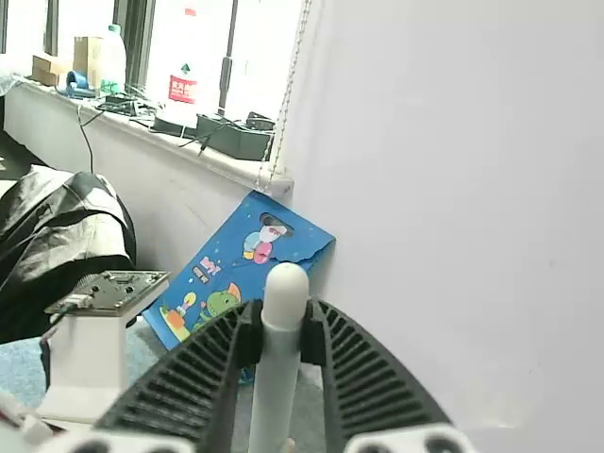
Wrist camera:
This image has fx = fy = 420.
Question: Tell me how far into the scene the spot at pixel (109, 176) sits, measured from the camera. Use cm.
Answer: ~114.2 cm

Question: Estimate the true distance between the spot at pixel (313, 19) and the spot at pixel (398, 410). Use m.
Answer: ~0.633 m

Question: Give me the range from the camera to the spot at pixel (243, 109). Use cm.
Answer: ~90.6 cm

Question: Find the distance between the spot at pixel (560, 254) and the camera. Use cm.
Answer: ~41.0 cm

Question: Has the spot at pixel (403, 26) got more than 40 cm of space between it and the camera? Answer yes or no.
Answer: yes

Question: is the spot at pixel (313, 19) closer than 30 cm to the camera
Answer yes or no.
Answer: no

